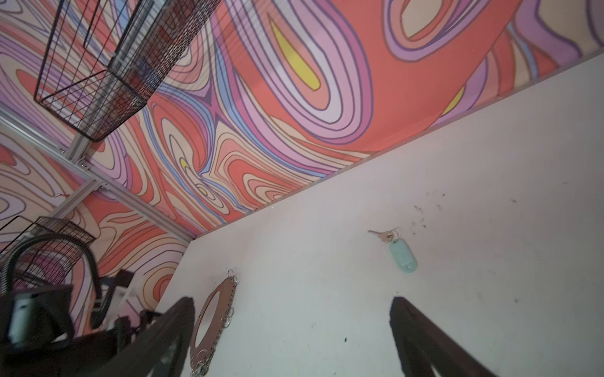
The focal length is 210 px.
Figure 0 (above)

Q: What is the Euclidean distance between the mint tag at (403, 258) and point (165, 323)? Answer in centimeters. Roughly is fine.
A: 30
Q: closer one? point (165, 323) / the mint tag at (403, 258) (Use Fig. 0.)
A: point (165, 323)
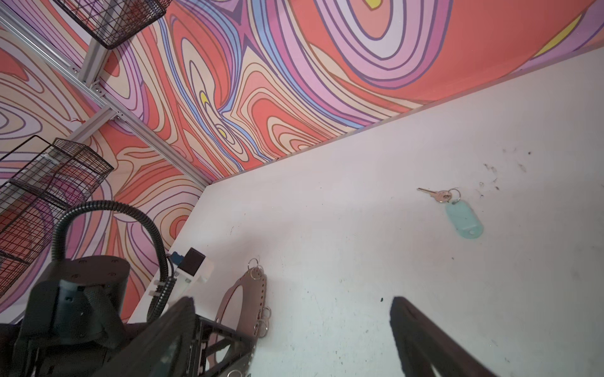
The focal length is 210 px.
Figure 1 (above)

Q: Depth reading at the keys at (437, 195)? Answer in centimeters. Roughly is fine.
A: 28
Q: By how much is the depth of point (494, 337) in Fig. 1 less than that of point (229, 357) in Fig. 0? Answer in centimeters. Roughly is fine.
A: 20
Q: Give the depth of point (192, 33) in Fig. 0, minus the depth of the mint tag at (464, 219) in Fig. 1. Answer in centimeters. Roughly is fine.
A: 15
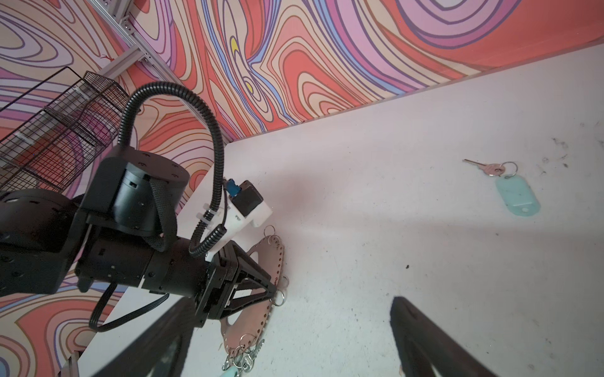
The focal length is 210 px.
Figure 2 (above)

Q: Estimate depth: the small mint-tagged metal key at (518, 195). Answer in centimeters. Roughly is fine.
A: 22
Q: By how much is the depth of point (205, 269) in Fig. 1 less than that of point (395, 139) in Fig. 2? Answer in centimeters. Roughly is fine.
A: 6
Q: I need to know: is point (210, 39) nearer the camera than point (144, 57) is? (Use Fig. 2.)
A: yes
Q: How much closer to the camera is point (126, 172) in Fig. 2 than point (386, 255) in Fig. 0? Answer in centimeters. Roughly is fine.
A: 14
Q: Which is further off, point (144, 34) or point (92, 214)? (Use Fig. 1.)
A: point (92, 214)
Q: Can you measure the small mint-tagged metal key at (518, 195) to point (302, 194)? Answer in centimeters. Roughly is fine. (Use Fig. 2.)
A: 29
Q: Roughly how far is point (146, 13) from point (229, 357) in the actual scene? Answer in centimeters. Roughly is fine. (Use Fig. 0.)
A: 58
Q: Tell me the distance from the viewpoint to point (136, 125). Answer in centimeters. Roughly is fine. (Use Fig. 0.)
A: 58
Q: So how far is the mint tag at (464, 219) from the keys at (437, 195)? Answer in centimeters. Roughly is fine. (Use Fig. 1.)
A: 4
